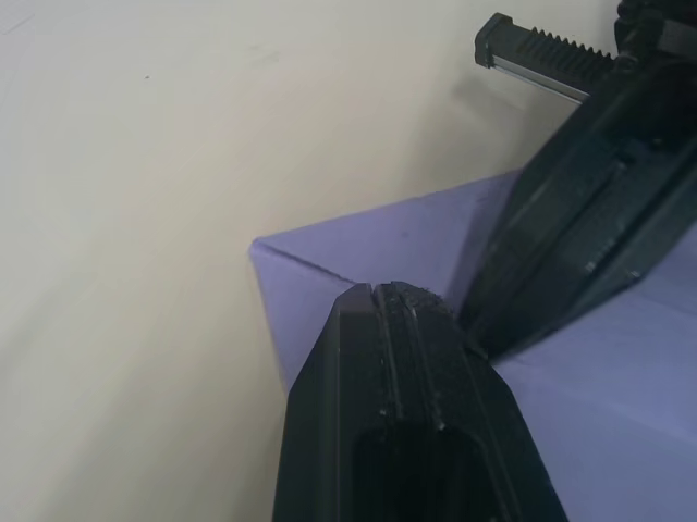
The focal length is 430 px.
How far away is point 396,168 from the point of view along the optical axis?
122 mm

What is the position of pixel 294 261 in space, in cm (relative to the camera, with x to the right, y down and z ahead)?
(-1.3, 0.0, 10.1)

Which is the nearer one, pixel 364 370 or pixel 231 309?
pixel 364 370

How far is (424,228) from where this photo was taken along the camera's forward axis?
104 millimetres

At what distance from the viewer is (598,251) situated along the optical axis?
0.072 metres

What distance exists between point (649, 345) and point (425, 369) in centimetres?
5.7

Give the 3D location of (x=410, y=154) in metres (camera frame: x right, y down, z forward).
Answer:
(0.018, -0.030, 0.124)

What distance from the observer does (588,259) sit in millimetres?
72

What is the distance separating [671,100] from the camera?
2.96 inches

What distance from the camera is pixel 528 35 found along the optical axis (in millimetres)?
112

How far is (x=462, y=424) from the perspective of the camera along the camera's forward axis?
0.182 ft

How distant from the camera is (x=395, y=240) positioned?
10.3cm

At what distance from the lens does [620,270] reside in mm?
70

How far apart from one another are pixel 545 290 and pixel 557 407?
1.06 inches

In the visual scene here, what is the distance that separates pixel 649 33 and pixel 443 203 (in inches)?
2.07

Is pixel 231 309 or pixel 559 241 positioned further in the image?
pixel 231 309

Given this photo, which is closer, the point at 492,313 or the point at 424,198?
the point at 492,313

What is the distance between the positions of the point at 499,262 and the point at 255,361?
5.8cm

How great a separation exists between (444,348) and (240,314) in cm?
5.7

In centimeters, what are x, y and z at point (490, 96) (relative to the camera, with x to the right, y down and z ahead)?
(4.3, -5.0, 12.9)
